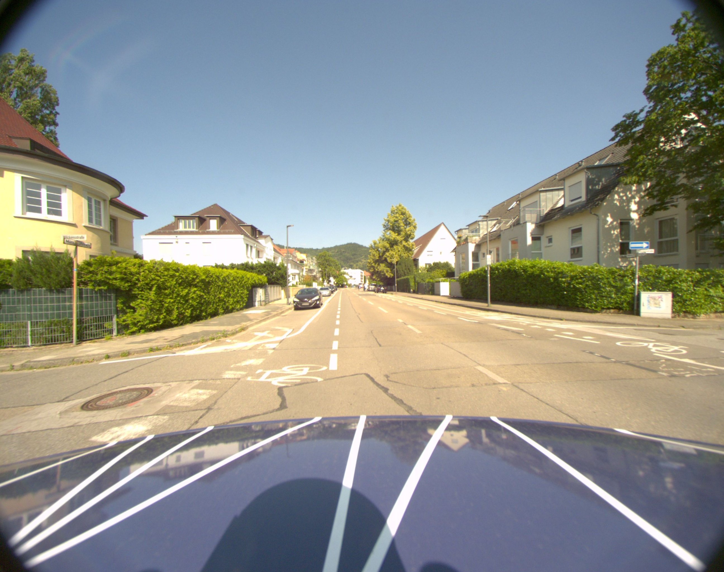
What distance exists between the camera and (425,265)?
53566 mm

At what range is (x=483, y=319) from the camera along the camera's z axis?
459 inches

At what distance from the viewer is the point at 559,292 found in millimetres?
13049

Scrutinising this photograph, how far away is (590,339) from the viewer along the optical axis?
24.6 feet

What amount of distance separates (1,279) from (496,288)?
863 inches

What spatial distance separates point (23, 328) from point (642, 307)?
20160 millimetres

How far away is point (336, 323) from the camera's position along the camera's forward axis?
1060cm

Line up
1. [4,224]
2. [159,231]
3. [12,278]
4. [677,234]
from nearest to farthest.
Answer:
1. [12,278]
2. [4,224]
3. [677,234]
4. [159,231]

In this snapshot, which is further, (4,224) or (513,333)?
(4,224)

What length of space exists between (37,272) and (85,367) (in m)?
3.10

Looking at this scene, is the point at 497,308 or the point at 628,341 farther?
the point at 497,308

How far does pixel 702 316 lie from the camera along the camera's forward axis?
966cm

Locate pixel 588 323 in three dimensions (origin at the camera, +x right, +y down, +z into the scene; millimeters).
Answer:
(8952, 1355, 10097)

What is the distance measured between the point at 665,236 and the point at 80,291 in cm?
2883

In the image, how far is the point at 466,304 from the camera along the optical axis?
19.4m

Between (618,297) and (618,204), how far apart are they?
29.1 ft

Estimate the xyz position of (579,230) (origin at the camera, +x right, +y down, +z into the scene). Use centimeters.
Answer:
(1636, -438, 1923)

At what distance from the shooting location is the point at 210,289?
12.0 m

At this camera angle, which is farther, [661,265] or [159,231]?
[159,231]

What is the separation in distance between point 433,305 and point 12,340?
785 inches

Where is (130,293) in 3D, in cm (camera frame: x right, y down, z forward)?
(-723, 16, 788)

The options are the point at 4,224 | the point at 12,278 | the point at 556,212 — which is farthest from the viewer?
the point at 556,212

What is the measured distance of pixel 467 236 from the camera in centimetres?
3020
